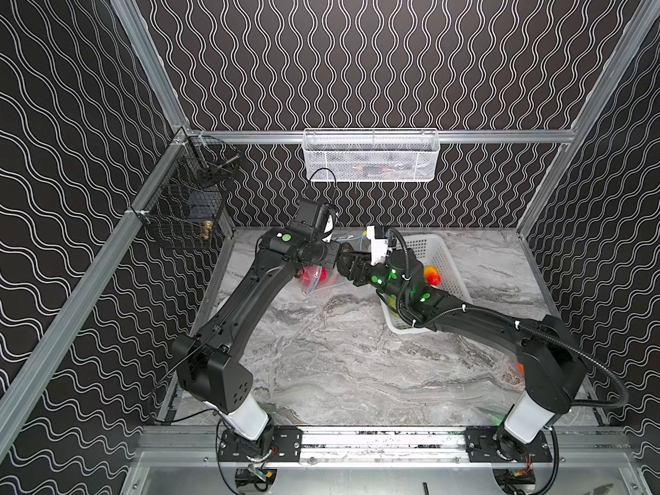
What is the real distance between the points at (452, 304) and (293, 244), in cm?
32.3
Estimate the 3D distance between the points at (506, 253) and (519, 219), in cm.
18.8
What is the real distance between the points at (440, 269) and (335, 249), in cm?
47.5
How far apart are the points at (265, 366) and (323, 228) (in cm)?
49.0
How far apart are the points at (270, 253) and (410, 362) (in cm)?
56.3
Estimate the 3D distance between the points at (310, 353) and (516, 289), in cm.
71.5
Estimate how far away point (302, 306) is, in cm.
101.2
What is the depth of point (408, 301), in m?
0.633
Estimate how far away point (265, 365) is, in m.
0.888
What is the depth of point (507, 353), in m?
0.502
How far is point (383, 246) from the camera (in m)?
0.696
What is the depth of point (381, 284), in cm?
68.6
